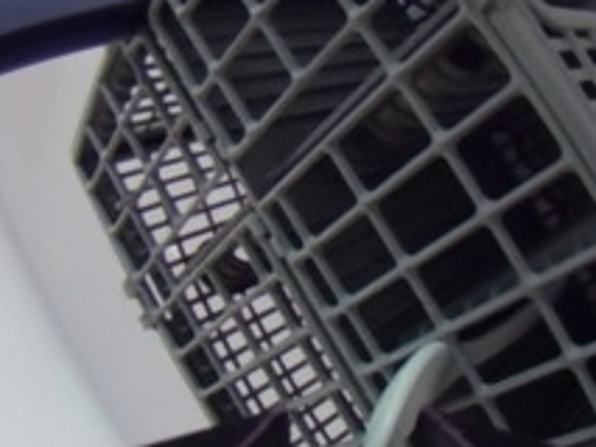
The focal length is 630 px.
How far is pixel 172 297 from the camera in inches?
7.28

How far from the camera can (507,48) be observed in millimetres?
106

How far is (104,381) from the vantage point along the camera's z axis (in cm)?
56.5

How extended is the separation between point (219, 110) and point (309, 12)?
0.113 ft

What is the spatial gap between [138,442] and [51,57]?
1.583ft

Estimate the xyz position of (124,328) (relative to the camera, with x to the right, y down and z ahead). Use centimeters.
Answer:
(-14.2, 8.3, 49.7)

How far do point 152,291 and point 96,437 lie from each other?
454 mm

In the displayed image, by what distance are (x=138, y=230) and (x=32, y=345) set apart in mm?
472

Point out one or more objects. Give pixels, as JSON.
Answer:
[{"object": "pale utensil handle", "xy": [404, 400]}]

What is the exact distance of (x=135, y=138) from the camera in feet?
0.59

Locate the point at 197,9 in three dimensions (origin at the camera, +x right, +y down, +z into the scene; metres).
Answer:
(-0.026, -0.054, 0.152)

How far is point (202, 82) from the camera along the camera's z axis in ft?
0.51

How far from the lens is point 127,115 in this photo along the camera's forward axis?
0.581ft

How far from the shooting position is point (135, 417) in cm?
53.8

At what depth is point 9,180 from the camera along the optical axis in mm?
597
